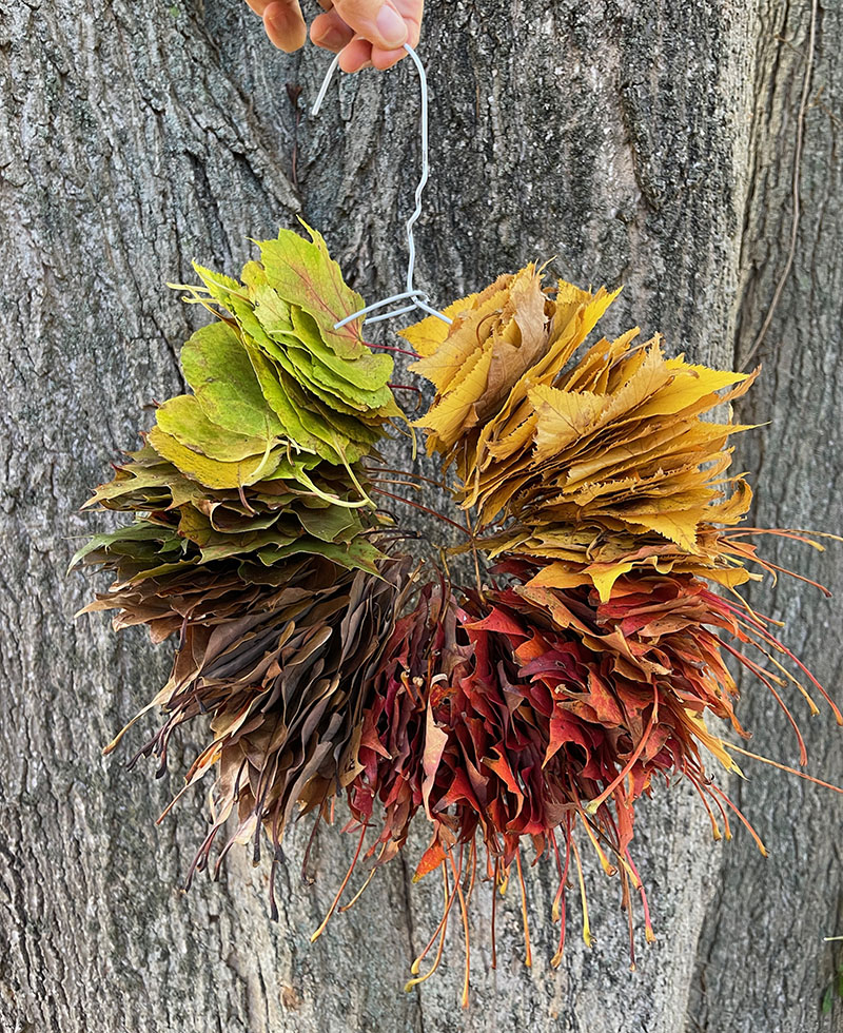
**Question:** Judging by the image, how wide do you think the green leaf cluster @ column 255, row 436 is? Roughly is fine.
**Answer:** Around 4 in across.

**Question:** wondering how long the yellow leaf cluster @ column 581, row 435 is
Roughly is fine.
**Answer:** I'd guess 7 in.

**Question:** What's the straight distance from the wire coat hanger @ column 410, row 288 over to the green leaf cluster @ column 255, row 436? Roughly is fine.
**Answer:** Straight line: 4 in.

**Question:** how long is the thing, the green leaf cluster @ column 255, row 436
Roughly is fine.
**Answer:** Approximately 7 in.

